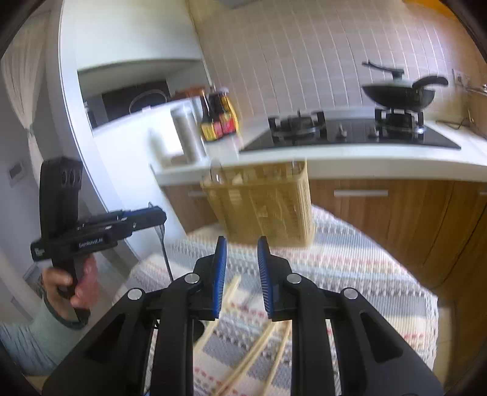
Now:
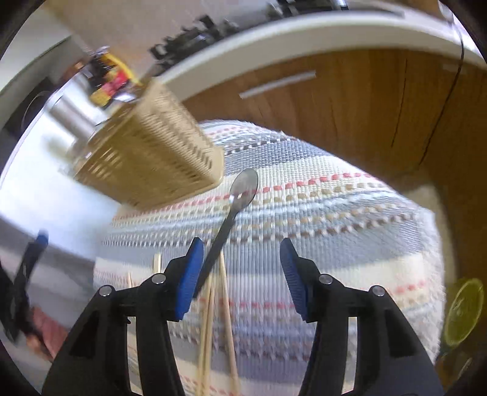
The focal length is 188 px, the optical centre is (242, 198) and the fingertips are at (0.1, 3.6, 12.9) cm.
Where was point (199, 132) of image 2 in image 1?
[310, 209]
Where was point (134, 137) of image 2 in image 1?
[281, 193]
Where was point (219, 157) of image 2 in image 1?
[313, 231]
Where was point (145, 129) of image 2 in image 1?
[295, 194]
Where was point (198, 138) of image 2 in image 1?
[310, 213]
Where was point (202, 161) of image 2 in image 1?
[308, 228]
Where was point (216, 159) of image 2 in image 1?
[312, 231]
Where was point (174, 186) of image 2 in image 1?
[278, 236]
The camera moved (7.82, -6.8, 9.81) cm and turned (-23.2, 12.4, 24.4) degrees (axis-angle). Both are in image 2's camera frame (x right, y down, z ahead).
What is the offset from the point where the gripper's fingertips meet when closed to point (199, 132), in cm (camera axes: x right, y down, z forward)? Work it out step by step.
In image 1: (310, 209)
Lens distortion: too large to triangulate
Depth by eye ~ 19.2 cm
Right of the camera ~ -4.7 cm
Down from the camera ~ -7.1 cm
From the fingertips = (right, down, depth) - fingertips = (-4.7, -7.1, 19.2) - (0.1, 3.6, 12.9) = (-4.8, -10.7, 6.3) cm
If I closed now, would that point be between the fingertips? no
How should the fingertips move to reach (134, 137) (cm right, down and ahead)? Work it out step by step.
In image 1: (281, 193)
Lens distortion: too large to triangulate
Depth by eye ~ 14.7 cm
Right of the camera ~ -10.0 cm
Down from the camera ~ -5.6 cm
From the fingertips = (right, down, depth) - fingertips = (-10.0, -5.6, 14.7) - (0.1, 3.6, 12.9) = (-10.1, -9.2, 1.8) cm
If I closed now, would that point be between the fingertips? no
